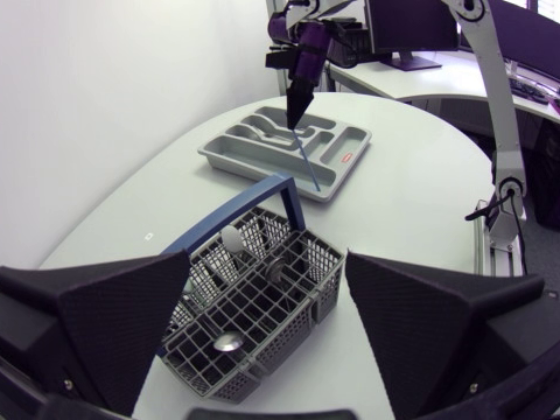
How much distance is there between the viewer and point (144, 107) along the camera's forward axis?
69.6cm

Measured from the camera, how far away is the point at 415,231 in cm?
43.8

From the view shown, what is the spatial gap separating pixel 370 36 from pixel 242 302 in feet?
4.015

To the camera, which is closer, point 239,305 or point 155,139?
point 239,305

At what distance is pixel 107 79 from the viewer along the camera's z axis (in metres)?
0.555

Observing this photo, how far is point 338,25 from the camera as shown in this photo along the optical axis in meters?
0.357

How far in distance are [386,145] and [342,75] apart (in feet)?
2.558

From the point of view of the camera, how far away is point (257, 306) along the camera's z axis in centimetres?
25.7

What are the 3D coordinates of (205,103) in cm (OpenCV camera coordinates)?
(-28.1, -40.3, 91.8)

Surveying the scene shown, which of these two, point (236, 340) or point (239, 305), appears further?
point (239, 305)

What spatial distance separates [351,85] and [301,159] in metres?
0.870

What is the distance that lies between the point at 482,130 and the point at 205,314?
250.3 cm

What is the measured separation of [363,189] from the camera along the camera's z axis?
535 mm

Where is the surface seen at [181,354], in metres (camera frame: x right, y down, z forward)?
(-0.097, 0.148, 0.226)

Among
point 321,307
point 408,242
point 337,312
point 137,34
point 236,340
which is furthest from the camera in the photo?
point 137,34

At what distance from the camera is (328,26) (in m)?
0.357

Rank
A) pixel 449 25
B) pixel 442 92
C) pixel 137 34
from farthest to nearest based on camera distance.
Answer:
pixel 449 25
pixel 442 92
pixel 137 34

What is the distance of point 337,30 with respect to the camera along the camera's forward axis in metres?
0.360

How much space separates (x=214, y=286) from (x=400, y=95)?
3.193ft

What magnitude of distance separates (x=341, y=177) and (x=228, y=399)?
0.436 meters

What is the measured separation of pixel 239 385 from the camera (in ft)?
0.785

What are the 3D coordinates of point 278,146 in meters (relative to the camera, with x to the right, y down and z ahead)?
(-0.004, -0.164, 0.670)

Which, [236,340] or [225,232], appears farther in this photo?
[225,232]
